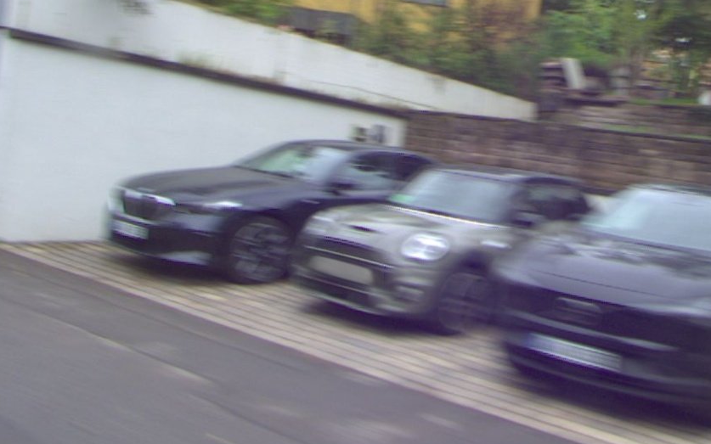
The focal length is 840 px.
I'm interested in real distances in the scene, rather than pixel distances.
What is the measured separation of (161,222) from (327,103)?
4.70 metres

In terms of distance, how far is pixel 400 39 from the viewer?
1414 centimetres

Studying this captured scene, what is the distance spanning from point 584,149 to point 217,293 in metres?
5.79

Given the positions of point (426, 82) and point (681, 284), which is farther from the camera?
point (426, 82)

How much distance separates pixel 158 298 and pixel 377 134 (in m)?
6.44

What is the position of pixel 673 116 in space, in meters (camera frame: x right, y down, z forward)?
(5.91, -1.88, 14.86)

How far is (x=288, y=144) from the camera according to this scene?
1228cm

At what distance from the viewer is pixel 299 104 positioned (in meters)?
12.3

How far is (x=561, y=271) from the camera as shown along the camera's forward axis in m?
5.57

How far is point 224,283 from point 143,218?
3.23 ft

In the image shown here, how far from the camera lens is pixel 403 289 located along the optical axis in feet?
23.2

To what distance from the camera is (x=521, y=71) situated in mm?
16591

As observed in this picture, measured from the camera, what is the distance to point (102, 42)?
10.4 m

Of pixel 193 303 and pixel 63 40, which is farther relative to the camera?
pixel 63 40

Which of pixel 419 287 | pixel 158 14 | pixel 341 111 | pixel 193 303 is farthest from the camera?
pixel 341 111

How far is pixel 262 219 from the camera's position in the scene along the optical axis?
8720mm

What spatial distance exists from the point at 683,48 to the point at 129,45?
1715 cm

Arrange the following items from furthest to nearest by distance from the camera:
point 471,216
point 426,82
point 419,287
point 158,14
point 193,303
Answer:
point 426,82
point 158,14
point 471,216
point 193,303
point 419,287

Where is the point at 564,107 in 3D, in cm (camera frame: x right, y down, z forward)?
(425, -226, 1662)

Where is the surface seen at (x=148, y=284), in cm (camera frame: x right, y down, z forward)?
(-188, 56, 830)

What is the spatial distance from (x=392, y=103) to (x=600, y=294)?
9.13 meters

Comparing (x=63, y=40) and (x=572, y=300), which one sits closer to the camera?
(x=572, y=300)

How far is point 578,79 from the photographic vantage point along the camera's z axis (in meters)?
16.9
